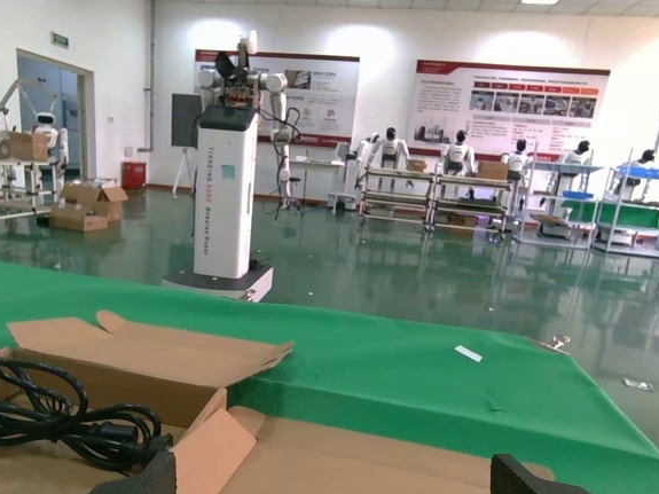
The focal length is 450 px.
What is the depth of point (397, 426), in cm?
48.2
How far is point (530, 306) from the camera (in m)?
3.434
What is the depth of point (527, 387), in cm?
57.6
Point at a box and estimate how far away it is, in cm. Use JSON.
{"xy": [488, 169], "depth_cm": 574.5}
